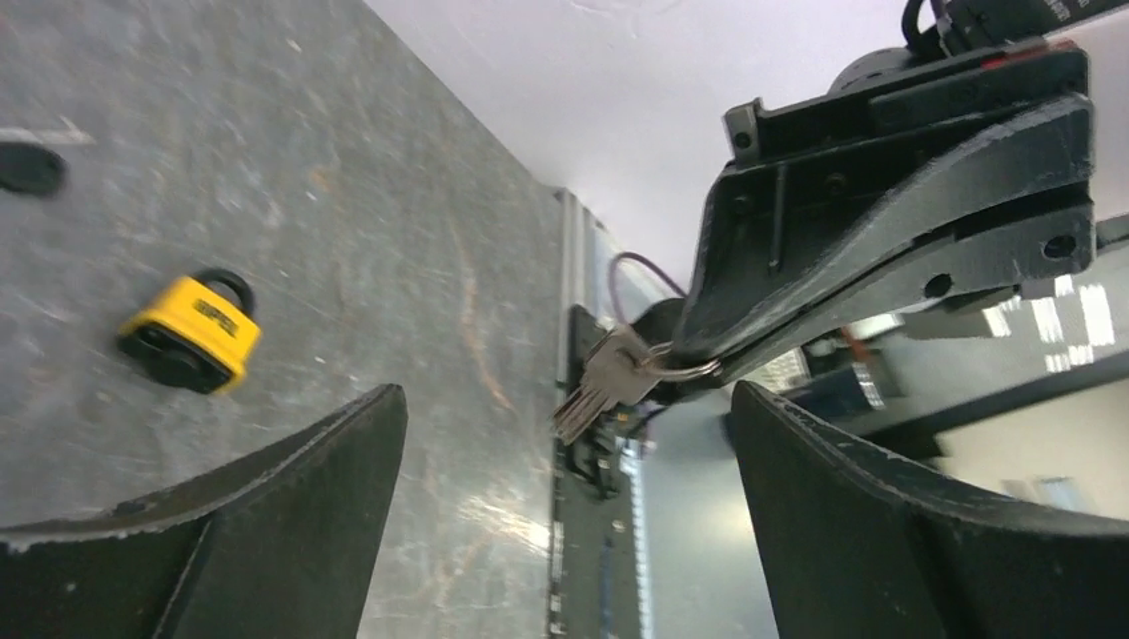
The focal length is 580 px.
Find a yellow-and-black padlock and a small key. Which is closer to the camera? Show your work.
Yellow-and-black padlock: pixel (189, 338), depth ≈ 25.4 cm
Small key: pixel (617, 382), depth ≈ 15.6 cm
Depths: 15.6 < 25.4
Closer: small key
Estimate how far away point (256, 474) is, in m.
0.087
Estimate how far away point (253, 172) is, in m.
0.361
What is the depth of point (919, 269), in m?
0.162
